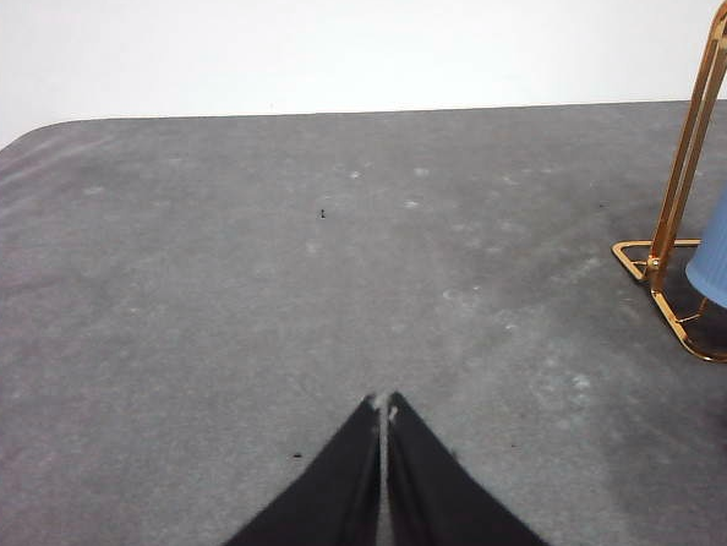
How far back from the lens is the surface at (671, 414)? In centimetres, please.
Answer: 27.2 cm
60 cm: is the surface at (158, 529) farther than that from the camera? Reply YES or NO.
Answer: NO
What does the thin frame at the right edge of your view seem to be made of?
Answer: Shiny metal
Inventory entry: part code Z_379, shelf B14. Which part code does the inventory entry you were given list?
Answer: The part code listed is Z_379.
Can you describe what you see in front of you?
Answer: I see a mostly bare, mottled grey surface against a white background, with my dark gripper fingers at the bottom and a gold-coloured frame beside a ribbed blue object at the right edge.
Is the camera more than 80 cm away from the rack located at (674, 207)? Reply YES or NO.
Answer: NO
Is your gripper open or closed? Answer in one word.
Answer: Closed
